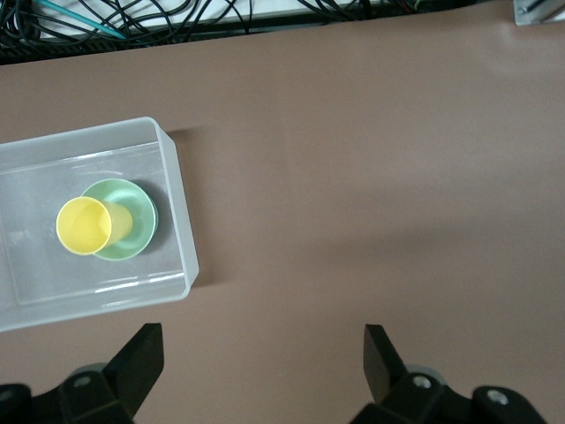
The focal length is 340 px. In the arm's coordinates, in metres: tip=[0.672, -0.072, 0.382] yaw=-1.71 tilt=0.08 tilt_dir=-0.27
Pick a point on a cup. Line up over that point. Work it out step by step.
Cup: at (84, 225)
Where the gripper would land: (276, 253)
Error right in the image ≈ -0.277 m
Error up in the image ≈ 0.052 m
Image right, in the arm's axes = (cos(yaw), sin(yaw)) = (cos(-1.71), sin(-1.71)) = (-0.139, -0.990)
Image up, in the arm's axes = (-sin(yaw), cos(yaw)) = (0.990, -0.139)
Move = error right × image right + error up × image up = -0.277 × (-0.139, -0.990) + 0.052 × (0.990, -0.139) = (0.090, 0.267) m
New position = tip + move = (0.672, -0.072) + (0.090, 0.267) = (0.762, 0.195) m
Distance to move = √(0.090² + 0.267²) = 0.282 m
Lined up before the move (within 0.02 m)? 0.282 ≥ 0.02, so no
